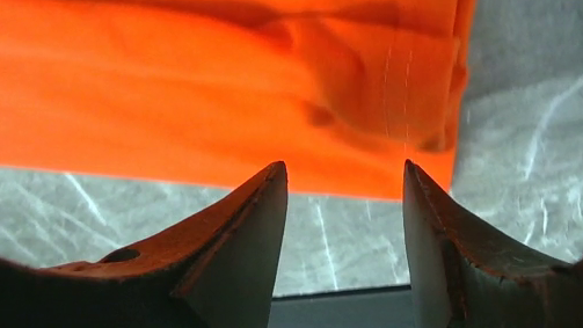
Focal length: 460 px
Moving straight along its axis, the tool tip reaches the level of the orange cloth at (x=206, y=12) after 1.3 in.
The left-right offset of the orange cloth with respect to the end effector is 1.7 in to the left.
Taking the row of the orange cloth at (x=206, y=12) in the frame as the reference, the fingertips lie below it.
